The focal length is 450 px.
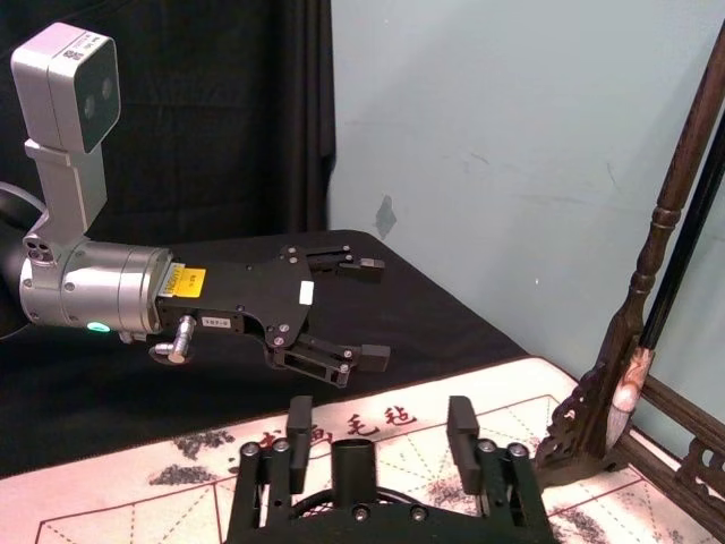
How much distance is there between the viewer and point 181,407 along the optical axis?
0.372 meters

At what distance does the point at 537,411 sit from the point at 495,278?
178mm

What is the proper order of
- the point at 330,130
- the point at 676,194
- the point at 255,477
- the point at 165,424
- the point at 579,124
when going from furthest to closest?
the point at 330,130
the point at 579,124
the point at 165,424
the point at 676,194
the point at 255,477

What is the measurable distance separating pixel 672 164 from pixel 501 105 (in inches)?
11.00

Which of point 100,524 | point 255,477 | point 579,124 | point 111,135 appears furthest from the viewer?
point 111,135

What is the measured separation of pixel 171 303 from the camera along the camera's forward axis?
0.901ft

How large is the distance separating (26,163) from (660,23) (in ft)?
2.671

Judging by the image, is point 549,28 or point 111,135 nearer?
point 549,28

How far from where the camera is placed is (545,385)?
1.385 ft

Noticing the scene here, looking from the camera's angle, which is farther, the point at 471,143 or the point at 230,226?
the point at 230,226

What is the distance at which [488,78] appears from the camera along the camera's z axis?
49.6 centimetres

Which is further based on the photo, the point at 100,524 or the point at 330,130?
the point at 330,130

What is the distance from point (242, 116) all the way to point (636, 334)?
76.6 centimetres

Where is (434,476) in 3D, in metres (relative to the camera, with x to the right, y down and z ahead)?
(0.054, 0.148, 0.322)

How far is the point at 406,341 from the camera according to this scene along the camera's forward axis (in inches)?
19.09

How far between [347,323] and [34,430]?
298 mm

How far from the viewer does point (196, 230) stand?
0.862m

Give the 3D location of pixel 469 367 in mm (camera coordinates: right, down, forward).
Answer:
(110, 96, 446)

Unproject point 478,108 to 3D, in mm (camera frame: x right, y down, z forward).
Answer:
(138, -191, 517)

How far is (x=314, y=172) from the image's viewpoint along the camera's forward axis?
36.03 inches

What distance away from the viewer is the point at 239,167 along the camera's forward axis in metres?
0.868

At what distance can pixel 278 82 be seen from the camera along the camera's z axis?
850 millimetres

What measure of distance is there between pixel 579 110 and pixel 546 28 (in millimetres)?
90
